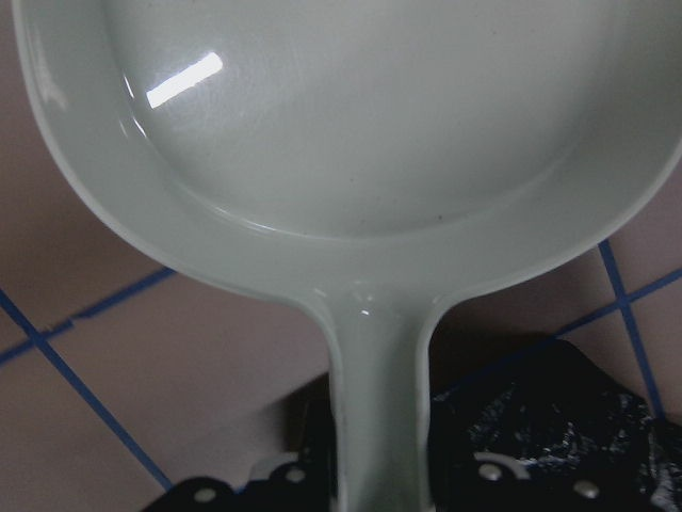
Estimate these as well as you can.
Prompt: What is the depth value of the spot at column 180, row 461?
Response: 48.9 centimeters

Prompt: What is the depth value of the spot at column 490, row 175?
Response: 20.1 centimeters

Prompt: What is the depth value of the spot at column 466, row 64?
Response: 19.9 centimeters

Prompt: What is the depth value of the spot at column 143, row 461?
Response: 48.4 centimeters

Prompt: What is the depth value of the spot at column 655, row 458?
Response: 39.6 centimeters

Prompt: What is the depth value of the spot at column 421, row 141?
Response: 20.4 centimeters

